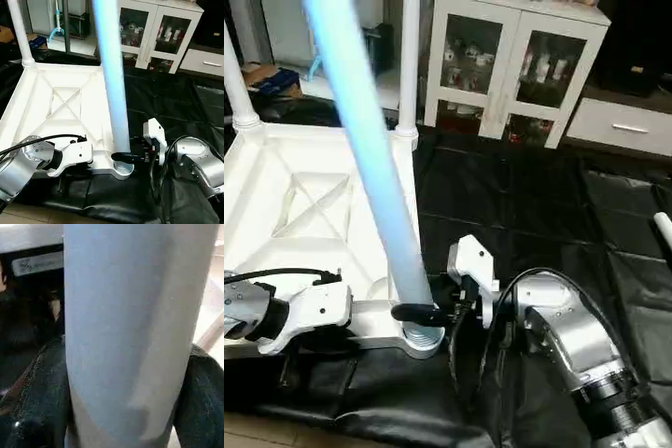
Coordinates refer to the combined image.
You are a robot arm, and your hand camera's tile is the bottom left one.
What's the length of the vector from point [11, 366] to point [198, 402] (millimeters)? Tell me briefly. About 212 millimeters, straight-line.
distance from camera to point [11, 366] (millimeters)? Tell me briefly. 240 millimeters, roughly.
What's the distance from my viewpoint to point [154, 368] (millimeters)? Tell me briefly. It's about 61 millimeters away.
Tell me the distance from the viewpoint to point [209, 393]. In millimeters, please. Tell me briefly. It's about 65 millimeters away.
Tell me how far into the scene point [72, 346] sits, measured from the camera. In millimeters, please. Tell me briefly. The depth is 63 millimeters.
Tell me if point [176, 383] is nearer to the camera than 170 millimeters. Yes.
